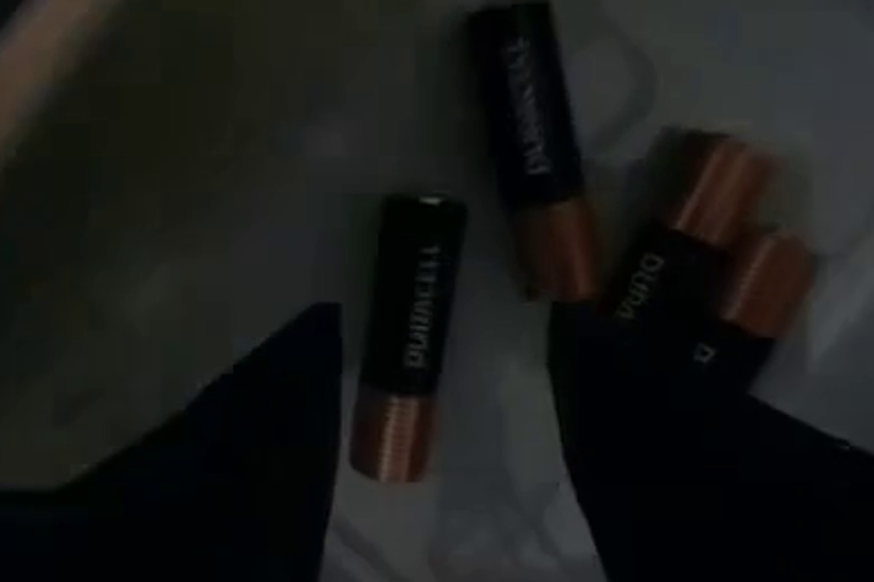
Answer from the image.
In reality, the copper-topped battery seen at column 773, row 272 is 0.013 metres wide.
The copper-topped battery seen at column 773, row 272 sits 0.117 metres from the camera.
